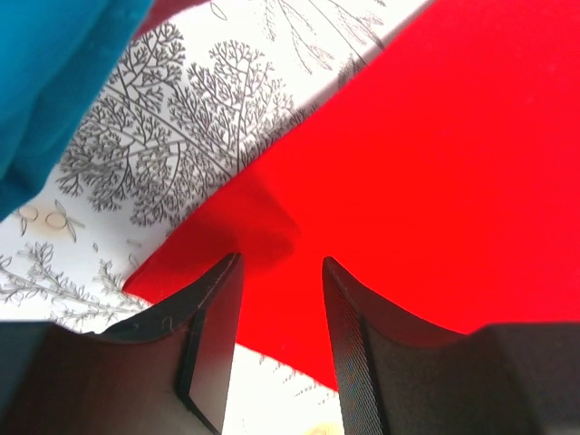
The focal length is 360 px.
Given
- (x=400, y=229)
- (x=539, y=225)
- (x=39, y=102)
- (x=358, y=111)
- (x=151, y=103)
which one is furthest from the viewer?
(x=539, y=225)

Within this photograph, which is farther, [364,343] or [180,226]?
[180,226]

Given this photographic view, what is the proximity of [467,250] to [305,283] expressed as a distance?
95mm

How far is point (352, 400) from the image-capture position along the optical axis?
80 millimetres

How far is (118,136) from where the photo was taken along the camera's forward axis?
0.401 ft

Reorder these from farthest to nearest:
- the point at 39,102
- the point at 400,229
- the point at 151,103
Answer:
the point at 400,229, the point at 151,103, the point at 39,102

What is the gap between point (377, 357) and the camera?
0.193ft

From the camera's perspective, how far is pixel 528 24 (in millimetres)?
142

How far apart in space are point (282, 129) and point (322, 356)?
137mm

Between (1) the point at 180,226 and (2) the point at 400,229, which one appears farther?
(2) the point at 400,229

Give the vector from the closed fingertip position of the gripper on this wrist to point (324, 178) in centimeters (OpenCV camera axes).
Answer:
(1.9, -3.6, 0.2)

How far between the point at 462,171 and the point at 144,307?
6.34 inches

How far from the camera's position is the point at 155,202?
137 millimetres

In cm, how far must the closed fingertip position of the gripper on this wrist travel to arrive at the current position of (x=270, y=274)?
2.0

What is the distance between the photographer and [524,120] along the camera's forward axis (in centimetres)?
16.5

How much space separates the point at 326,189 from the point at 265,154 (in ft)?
0.106

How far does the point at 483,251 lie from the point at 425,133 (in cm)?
9.1

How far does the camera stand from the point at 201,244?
0.491 ft

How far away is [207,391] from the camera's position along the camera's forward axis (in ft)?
0.279

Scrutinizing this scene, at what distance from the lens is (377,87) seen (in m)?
0.138

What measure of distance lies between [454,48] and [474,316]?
0.565 ft

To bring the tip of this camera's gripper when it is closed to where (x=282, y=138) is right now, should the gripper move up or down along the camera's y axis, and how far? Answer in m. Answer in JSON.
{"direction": "up", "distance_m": 0.050}

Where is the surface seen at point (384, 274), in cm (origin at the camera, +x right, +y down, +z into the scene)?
(5.4, 2.8, 18.9)

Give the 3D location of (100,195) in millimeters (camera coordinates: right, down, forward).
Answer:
(-67, -9, 130)

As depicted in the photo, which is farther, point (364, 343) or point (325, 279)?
point (325, 279)

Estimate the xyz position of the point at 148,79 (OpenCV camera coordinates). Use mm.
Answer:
(-45, -47, 117)

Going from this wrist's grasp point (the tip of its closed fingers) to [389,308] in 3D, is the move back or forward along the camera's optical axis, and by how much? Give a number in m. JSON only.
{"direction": "back", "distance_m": 0.060}
